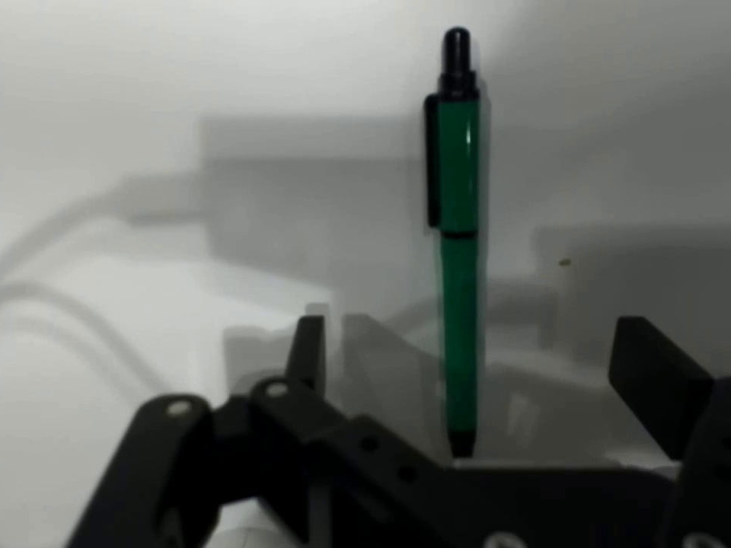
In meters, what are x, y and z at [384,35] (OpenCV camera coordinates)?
(0.005, -0.063, 0.149)

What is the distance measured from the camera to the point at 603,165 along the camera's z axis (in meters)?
0.16

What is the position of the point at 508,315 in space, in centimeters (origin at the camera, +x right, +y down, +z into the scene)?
(4.5, 1.3, 17.7)

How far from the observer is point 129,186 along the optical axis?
16.4cm

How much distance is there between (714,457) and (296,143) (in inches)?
4.81

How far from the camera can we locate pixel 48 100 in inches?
6.13

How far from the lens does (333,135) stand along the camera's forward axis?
15.8 centimetres

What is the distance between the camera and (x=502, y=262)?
0.17 metres

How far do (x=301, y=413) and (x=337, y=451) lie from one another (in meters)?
0.02

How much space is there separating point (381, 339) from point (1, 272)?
0.12m

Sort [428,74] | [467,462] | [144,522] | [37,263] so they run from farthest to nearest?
[467,462] → [37,263] → [428,74] → [144,522]

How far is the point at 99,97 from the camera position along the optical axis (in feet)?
0.51

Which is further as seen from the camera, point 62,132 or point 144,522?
point 62,132

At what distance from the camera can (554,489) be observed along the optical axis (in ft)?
0.30

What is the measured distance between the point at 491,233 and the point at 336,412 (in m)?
0.08

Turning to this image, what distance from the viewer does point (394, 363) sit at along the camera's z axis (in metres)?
0.18

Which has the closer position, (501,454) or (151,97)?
(151,97)

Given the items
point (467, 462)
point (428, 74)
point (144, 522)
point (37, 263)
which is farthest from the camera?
point (467, 462)

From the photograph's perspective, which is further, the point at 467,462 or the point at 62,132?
the point at 467,462

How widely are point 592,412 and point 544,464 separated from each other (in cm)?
2.6

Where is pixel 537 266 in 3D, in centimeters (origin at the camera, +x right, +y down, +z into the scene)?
(5.3, -0.2, 17.1)

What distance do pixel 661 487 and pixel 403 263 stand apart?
9.6 centimetres

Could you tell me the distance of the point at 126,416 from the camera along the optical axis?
0.19 m
